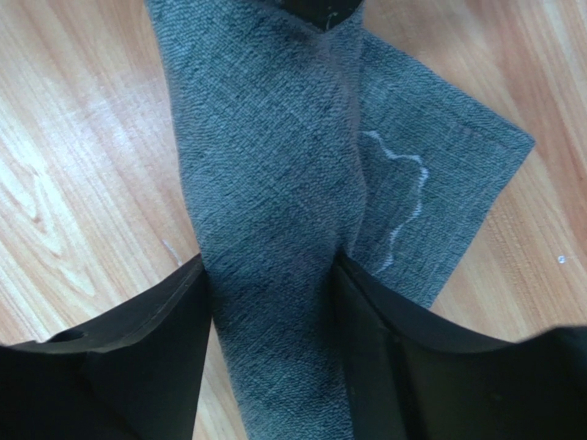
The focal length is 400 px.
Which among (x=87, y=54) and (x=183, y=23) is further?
(x=87, y=54)

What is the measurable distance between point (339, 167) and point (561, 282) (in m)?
0.112

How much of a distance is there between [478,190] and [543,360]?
0.414ft

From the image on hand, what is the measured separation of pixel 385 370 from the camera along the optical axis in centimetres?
7.8

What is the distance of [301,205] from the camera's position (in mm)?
118

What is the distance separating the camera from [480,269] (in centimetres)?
16.1

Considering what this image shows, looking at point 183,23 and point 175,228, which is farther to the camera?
point 175,228

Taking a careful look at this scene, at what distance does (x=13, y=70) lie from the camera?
0.134 m

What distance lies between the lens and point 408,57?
141 millimetres

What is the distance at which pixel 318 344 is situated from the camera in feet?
0.431

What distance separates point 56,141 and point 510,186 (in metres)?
0.172

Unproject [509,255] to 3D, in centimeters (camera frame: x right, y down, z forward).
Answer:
(8.6, 1.4, 16.1)

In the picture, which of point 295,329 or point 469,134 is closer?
point 295,329

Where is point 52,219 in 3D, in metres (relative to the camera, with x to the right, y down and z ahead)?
(-0.092, 0.000, 0.145)

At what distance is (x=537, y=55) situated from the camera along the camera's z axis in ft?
0.482

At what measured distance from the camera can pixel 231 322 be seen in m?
0.127

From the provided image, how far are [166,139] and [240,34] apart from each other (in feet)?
0.178

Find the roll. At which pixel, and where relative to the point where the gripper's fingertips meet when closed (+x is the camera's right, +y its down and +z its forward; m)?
[274,156], offset (0.002, -0.035, -0.037)
